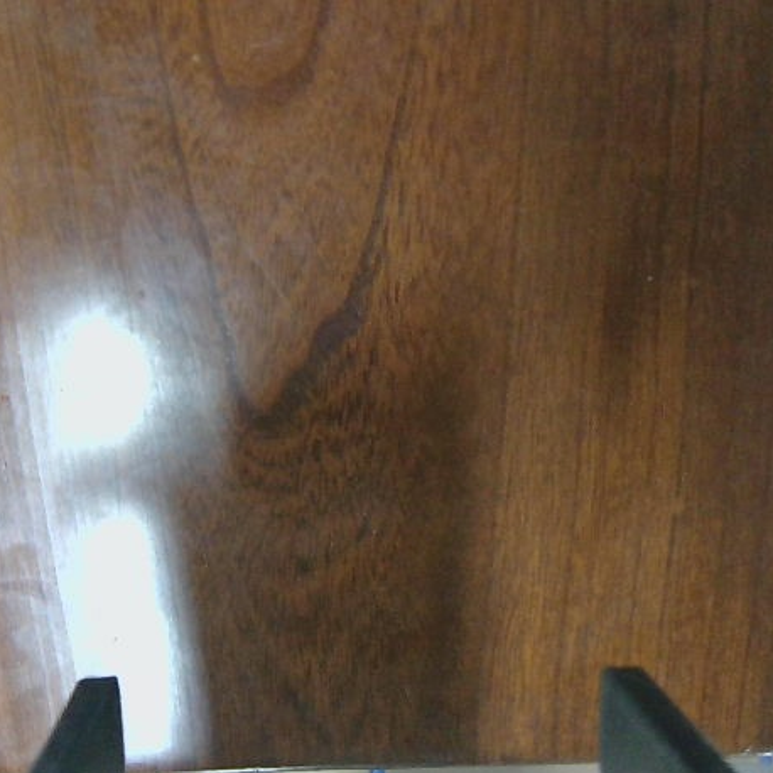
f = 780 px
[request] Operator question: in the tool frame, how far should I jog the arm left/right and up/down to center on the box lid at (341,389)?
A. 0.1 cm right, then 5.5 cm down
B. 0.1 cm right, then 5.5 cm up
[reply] B. 0.1 cm right, then 5.5 cm up
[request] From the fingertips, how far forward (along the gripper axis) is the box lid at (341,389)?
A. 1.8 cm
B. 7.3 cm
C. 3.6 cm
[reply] B. 7.3 cm
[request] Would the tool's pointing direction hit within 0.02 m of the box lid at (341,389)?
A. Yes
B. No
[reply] B. No
